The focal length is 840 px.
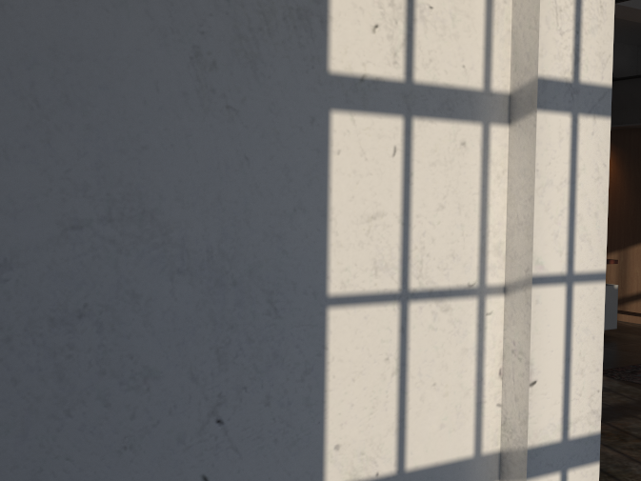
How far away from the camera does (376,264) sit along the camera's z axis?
2784 mm

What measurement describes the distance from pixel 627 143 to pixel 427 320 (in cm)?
976

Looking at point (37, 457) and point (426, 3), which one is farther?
point (426, 3)

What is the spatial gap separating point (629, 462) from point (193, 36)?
14.3 feet

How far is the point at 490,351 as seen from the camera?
3.09 meters

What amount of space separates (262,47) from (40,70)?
2.15 ft

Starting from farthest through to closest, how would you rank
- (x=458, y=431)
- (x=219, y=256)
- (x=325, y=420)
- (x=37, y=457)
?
1. (x=458, y=431)
2. (x=325, y=420)
3. (x=219, y=256)
4. (x=37, y=457)

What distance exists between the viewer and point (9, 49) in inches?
83.8

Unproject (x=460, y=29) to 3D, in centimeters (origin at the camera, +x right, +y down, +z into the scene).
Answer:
(49, -74, 293)

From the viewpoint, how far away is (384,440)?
2.84m

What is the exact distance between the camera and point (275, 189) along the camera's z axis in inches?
101

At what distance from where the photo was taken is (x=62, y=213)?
2.22 meters

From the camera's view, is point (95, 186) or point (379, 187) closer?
point (95, 186)

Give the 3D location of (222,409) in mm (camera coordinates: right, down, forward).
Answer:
(-289, 499, 2502)

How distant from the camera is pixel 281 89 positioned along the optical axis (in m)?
2.56

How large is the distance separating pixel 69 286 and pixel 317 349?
2.68ft

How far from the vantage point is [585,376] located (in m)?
3.18

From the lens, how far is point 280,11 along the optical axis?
254 centimetres

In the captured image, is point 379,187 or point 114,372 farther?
point 379,187

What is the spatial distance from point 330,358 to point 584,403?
111 cm

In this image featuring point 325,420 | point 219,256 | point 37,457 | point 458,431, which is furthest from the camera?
point 458,431

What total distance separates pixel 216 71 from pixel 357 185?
0.59 meters

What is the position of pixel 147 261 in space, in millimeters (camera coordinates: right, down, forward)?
(-481, 58, 2353)
